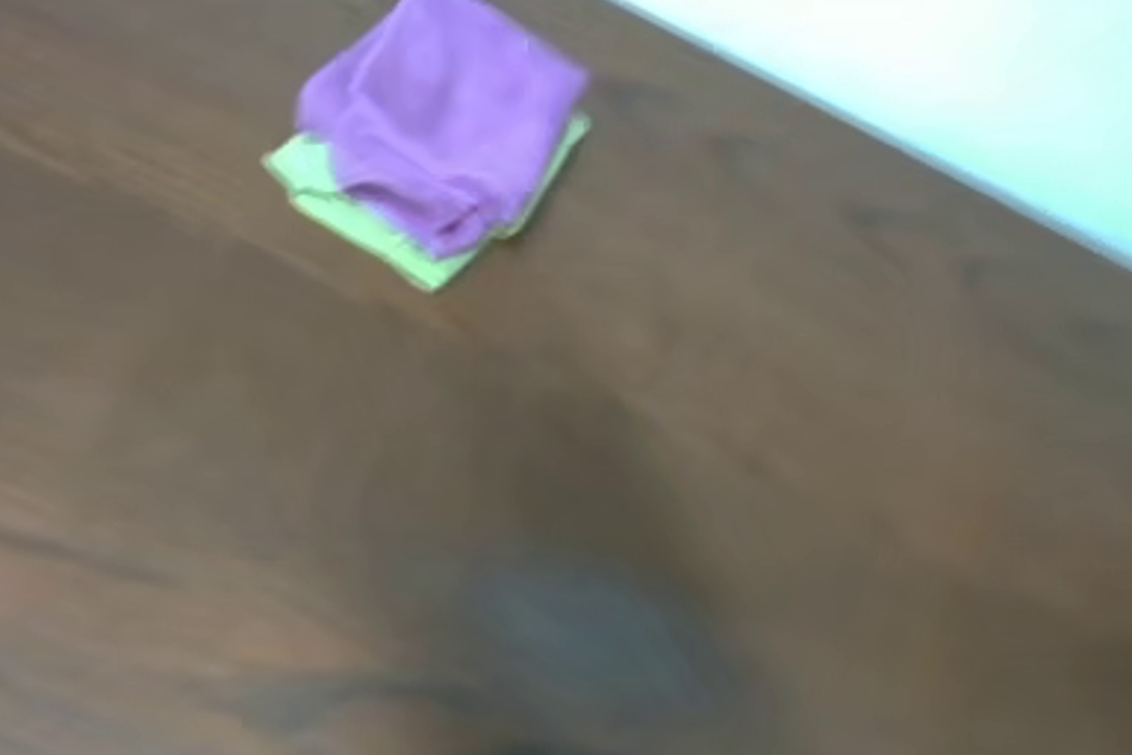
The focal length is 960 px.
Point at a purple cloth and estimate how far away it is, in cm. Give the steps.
Position in the image: (437, 104)
Edge pixels: (348, 50), (539, 184)
Size in the image = sqrt((539 - 348)^2 + (184 - 50)^2) = 233 px
Real size: about 12.7 cm
Distance from the camera = focal length * real size / size in the image = 960 * 12.7 / 233 = 52.3 cm
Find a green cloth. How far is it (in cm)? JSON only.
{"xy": [302, 160], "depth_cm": 53.5}
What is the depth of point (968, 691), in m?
0.542
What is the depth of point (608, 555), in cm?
50.1
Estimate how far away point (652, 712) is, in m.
0.471
